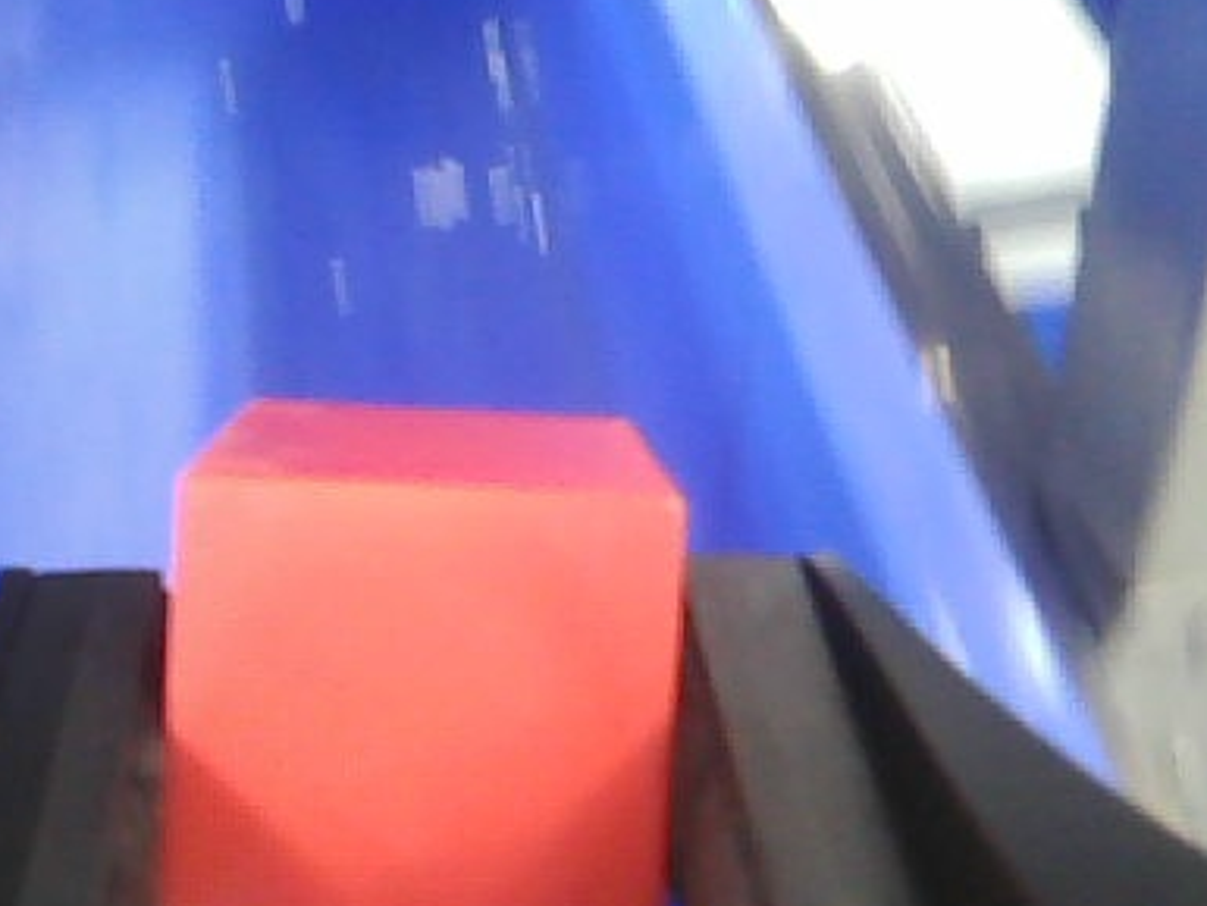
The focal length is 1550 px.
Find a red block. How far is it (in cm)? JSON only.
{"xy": [424, 678], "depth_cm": 10.2}
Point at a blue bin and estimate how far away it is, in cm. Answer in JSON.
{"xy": [26, 17], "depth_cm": 58.6}
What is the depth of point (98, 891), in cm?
8.0
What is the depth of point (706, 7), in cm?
32.5
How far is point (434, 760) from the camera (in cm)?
10.3
